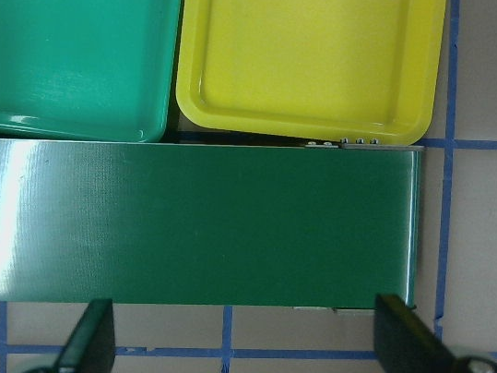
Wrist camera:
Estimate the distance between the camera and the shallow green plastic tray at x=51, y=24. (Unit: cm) 45.2
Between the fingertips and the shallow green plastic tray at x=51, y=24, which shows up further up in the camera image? the shallow green plastic tray at x=51, y=24
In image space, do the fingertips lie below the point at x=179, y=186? yes
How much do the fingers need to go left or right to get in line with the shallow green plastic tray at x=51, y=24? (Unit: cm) 18.0 left
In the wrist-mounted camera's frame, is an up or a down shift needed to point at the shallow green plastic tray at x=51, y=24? up
